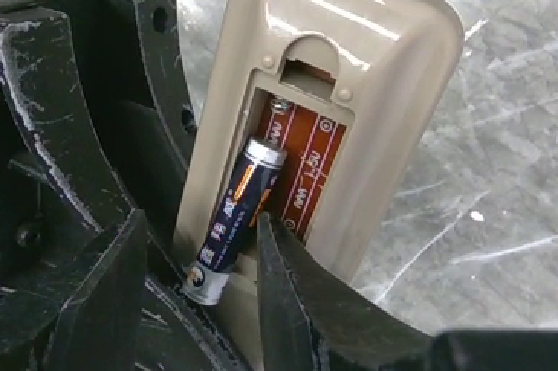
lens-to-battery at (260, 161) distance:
14.5 centimetres
